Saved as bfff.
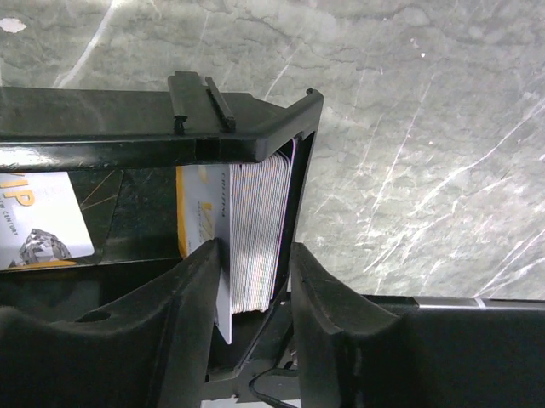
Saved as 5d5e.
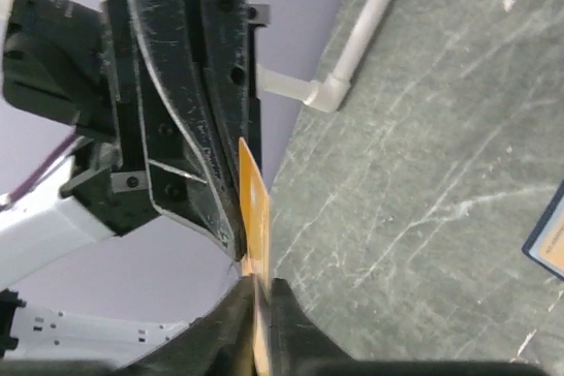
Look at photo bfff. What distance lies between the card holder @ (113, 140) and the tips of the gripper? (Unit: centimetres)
7.1
